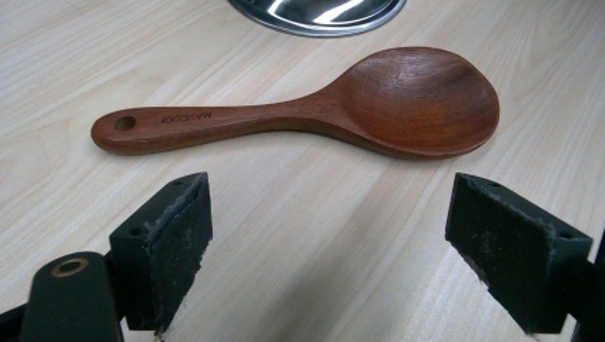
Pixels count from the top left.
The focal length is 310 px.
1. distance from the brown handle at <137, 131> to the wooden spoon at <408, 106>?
about 14.4 centimetres
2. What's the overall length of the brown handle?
about 10.4 centimetres
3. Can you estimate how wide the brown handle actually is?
about 1.8 centimetres
